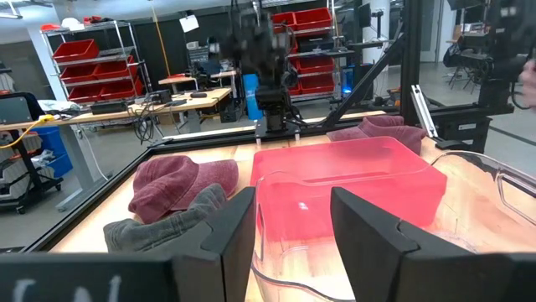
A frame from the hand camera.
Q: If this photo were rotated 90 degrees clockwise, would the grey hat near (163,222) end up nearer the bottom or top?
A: top
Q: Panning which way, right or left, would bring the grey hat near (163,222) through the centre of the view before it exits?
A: left
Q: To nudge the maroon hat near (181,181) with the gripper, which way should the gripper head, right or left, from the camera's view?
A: left
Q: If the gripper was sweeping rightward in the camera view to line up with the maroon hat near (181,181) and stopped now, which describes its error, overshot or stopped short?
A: overshot
